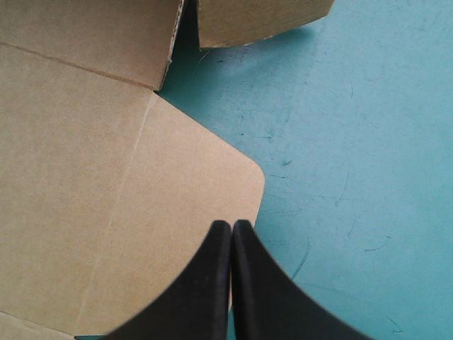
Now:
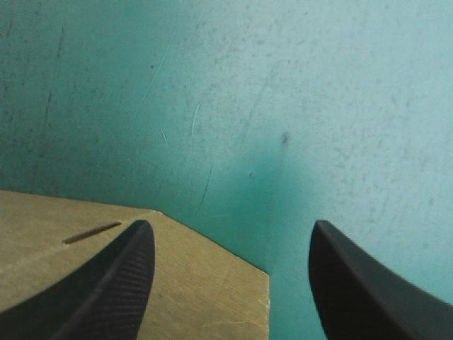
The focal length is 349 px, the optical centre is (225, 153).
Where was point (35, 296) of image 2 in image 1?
on the gripper
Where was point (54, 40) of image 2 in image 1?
out of view
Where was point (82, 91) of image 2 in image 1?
out of view
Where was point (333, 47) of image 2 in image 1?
out of view
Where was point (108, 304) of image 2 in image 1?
on the gripper
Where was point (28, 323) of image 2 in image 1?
on the gripper
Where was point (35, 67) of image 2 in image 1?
out of view
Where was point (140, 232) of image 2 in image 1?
on the gripper
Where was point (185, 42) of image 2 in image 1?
out of view
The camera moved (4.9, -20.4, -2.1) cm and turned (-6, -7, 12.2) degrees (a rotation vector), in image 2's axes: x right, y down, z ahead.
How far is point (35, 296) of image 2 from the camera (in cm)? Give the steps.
In image 1: it moves with the camera, so can't triangulate
Depth: about 7.4 cm
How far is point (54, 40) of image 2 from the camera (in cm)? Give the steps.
In image 1: out of view, so can't triangulate
Depth: about 28.5 cm
